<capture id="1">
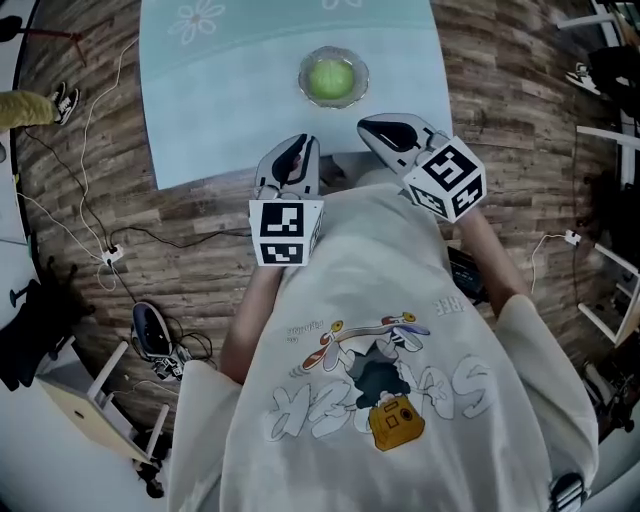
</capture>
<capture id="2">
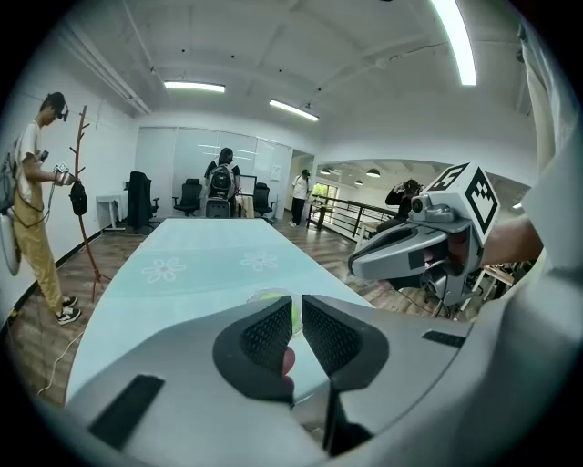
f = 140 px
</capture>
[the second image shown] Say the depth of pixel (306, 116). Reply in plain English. The estimated depth of pixel (306, 116) from the camera is 2.67 m.
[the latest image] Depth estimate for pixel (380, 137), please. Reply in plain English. The distance from the camera to pixel (380, 137) comes out to 2.63 m.
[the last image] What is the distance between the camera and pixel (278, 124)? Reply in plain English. The distance from the camera to pixel (278, 124) comes out to 3.49 m.
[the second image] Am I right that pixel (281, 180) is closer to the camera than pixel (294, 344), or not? No
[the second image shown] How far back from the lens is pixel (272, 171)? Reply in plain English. From where the picture was taken, pixel (272, 171) is about 3.95 m away.
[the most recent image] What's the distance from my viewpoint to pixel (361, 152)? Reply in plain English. Pixel (361, 152) has a depth from the camera of 3.15 m.
